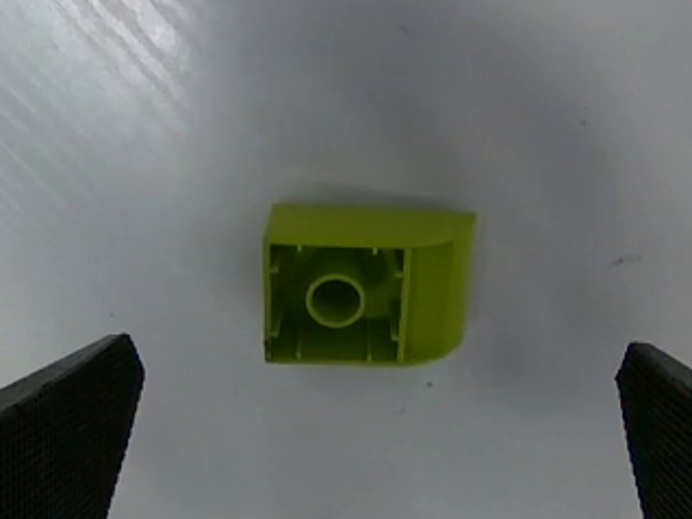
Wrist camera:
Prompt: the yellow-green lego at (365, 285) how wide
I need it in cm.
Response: 4.7

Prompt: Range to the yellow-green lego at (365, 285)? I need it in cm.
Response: 18.8

